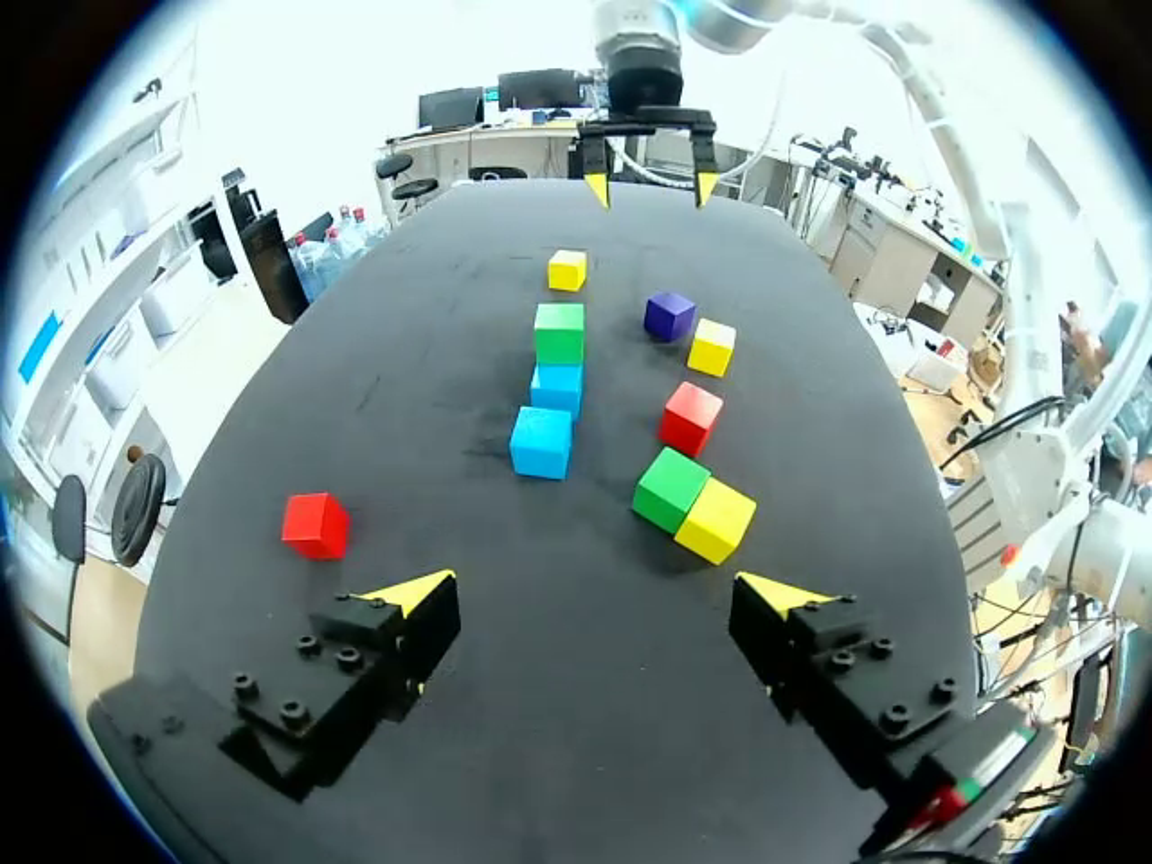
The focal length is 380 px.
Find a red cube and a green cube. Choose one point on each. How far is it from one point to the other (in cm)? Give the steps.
Red cube: at (693, 409), depth ≈ 22.7 cm
Green cube: at (670, 486), depth ≈ 19.5 cm
Offset in the image plane ≈ 4.8 cm
Depth offset = 22.7 − 19.5 = 3.2 cm
Total distance = √(offset in the image plane² + depth offset²) = √(4.8² + 3.2²) = 5.8 cm
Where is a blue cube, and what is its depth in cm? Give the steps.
Pixel: (542, 436)
Edge pixels: (536, 475), (545, 409)
Size in the image = √((545 − 536)² + (475 − 409)²) = 67 px
True size ≈ 3.9 cm
Depth = focal length × true size / size in the image = 380 × 3.9 / 67 = 22.1 cm
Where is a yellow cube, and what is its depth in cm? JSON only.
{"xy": [717, 521], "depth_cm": 18.3}
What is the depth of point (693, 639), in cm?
17.2
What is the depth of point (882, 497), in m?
0.226
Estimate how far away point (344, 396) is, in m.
0.262
